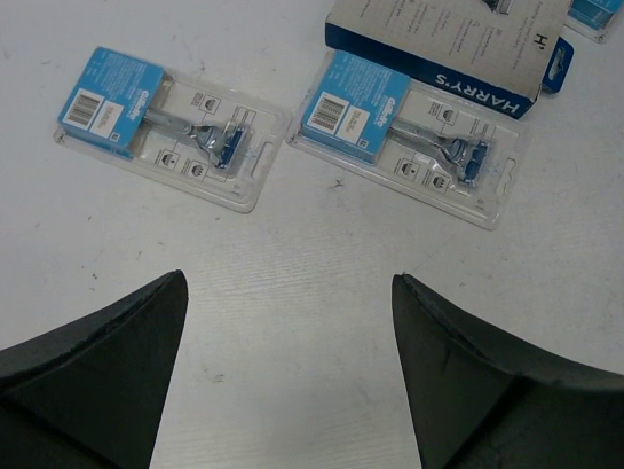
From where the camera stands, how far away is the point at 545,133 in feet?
1.286

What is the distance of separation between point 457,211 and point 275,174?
156 millimetres

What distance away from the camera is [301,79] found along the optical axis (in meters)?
0.406

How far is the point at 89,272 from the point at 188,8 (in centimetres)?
26.1

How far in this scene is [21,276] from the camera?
37.1 cm

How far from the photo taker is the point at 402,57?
38.3cm

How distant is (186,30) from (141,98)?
89mm

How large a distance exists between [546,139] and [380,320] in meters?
0.215

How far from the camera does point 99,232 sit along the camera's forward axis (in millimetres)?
378

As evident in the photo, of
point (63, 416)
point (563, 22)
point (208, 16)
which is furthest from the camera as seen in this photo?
point (208, 16)

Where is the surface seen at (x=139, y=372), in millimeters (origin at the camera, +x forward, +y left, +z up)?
(107, 41, -33)

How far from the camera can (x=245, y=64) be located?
0.410 m

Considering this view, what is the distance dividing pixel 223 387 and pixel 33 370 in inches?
11.78

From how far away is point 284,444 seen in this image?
1.124ft

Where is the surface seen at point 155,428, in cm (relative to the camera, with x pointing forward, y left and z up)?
(11.8, 4.1, -5.1)

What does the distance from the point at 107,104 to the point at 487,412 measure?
0.394m

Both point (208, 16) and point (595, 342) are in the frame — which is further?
point (208, 16)

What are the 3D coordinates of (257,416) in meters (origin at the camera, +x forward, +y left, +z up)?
(0.347, 0.042, -0.140)

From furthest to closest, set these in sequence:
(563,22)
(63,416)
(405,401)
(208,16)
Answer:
(208,16) → (563,22) → (405,401) → (63,416)

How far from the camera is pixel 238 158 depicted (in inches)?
15.26

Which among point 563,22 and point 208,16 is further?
point 208,16

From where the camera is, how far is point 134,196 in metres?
0.385

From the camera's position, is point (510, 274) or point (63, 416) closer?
point (63, 416)
